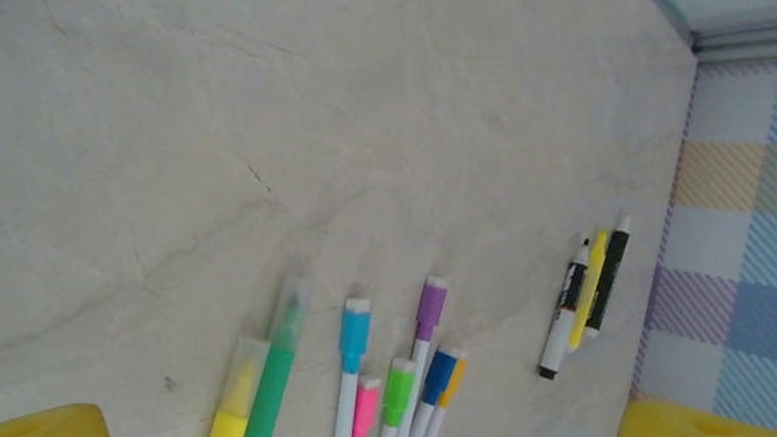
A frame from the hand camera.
- If a wipe transition reveals the image starting from the right edge, is the gripper revealed before or after the translucent pale pen cap at <249, 359>?
- before
- Which way, right or left, should a helper shove the translucent pale pen cap at <249, 359>, as seen by the camera, so the gap between it and the gripper shrinks?
- right
